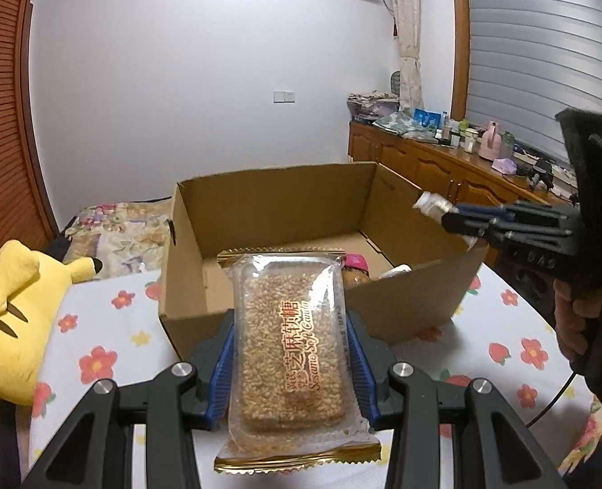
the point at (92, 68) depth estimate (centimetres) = 116
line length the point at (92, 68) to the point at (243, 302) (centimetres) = 212
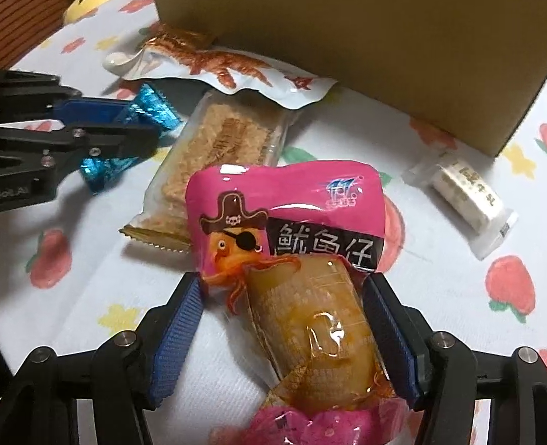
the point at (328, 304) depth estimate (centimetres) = 9
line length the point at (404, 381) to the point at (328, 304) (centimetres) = 3
